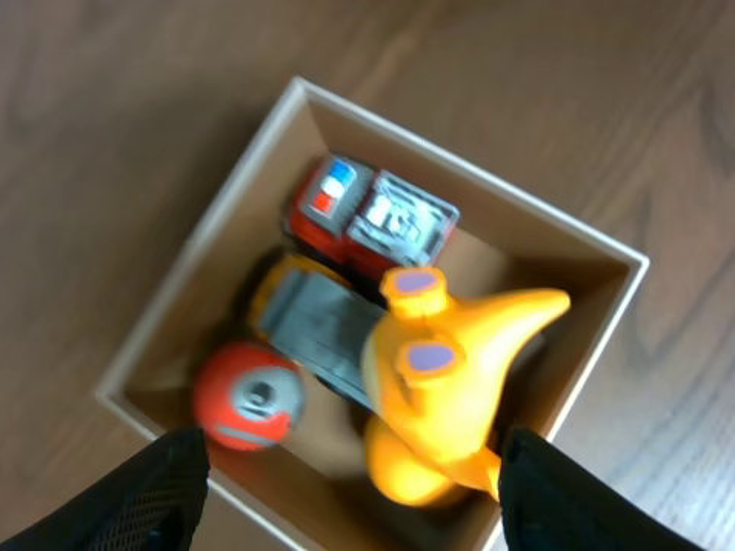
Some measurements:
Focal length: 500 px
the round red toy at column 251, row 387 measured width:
0.055 metres
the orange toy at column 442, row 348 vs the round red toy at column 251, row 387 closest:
the orange toy
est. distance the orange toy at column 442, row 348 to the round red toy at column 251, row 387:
0.107 metres
